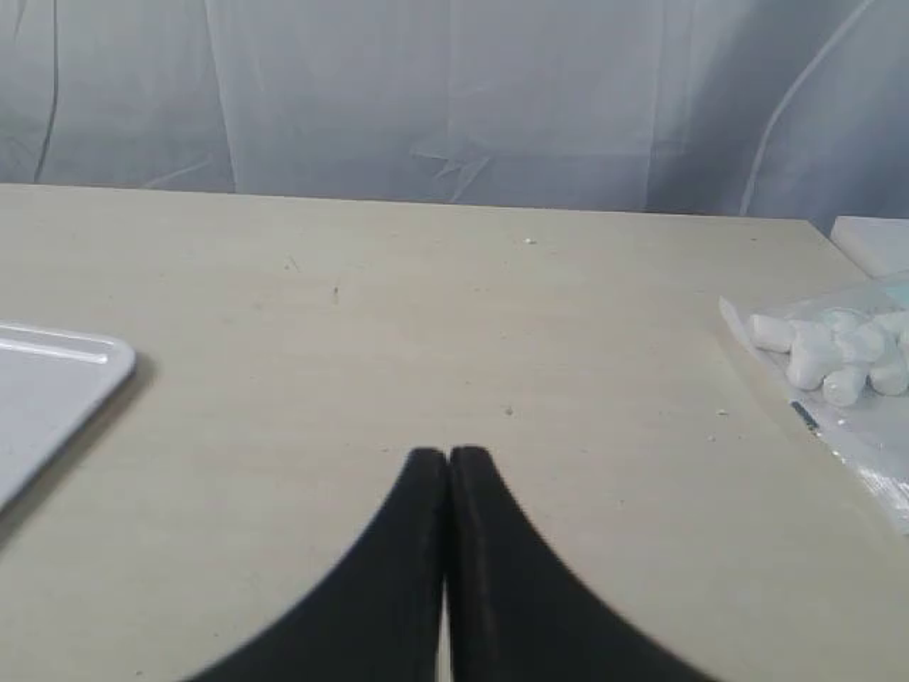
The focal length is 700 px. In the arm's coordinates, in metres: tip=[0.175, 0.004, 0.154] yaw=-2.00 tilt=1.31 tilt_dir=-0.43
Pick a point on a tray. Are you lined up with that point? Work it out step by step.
Tray: pixel (57, 372)
Going straight down, the gripper lands: below the picture
Offset right in the picture ~ -0.231 m
Offset up in the picture ~ 0.251 m
Picture right, in the arm's axes = (cos(yaw), sin(yaw)) = (cos(-2.00), sin(-2.00)) = (-0.416, -0.909)
Picture up, in the arm's axes = (-sin(yaw), cos(yaw)) = (0.909, -0.416)
Move = offset right * picture right + offset up * picture up = -0.231 * (-0.416, -0.909) + 0.251 * (0.909, -0.416) = (0.324, 0.106) m
Target = tip + move = (0.175, 0.004) + (0.324, 0.106) = (0.499, 0.110) m
Distance to move = sqrt(0.324**2 + 0.106**2) = 0.341 m
Lined up (within 0.02 m)? 0.341 >= 0.02, so no
